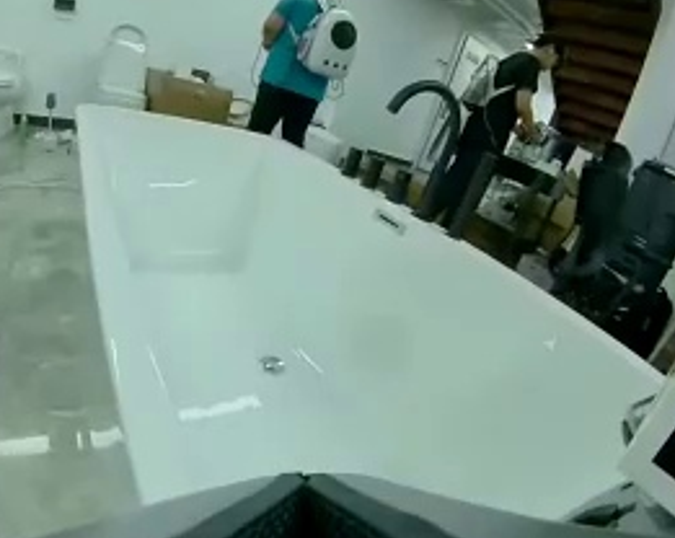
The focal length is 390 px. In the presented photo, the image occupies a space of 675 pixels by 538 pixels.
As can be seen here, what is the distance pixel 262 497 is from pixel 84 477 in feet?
2.430

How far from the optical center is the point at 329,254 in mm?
1038

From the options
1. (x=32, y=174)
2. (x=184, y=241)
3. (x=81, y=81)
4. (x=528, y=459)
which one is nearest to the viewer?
(x=528, y=459)

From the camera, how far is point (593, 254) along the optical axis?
193.4cm

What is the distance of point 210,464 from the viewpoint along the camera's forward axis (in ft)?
2.050

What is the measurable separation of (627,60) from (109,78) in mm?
4609

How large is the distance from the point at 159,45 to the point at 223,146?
7.942 ft

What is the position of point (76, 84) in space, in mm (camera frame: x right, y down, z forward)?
(-2061, -1527, 2596)

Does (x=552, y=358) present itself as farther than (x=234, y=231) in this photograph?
No

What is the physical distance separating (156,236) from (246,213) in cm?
32.0

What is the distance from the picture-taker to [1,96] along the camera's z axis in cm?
194.3

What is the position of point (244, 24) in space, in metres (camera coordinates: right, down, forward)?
(-0.789, -2.197, 3.128)

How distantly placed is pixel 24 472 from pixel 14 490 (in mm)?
42

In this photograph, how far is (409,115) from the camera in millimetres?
4669

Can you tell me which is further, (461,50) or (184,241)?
(461,50)

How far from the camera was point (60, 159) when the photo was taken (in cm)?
209.7

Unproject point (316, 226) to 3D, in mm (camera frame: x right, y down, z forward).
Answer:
(-57, -120, 1091)

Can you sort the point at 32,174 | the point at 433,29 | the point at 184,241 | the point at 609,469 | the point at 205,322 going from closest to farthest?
the point at 609,469
the point at 205,322
the point at 184,241
the point at 32,174
the point at 433,29

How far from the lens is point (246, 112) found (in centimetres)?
333.3

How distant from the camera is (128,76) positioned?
102.31 inches

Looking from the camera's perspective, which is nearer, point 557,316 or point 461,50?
point 557,316

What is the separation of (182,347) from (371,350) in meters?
0.450

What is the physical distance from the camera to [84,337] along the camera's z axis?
35.51 inches
